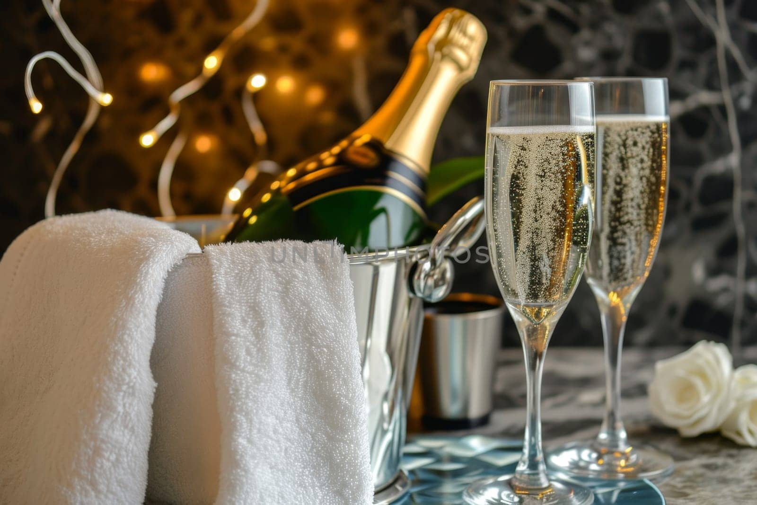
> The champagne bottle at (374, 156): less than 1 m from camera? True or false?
True.
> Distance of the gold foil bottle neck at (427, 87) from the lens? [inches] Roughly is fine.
Around 27 in.
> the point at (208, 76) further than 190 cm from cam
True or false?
False.
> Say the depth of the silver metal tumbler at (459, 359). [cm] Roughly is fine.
Around 74 cm.
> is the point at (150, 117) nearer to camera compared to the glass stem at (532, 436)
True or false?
False.
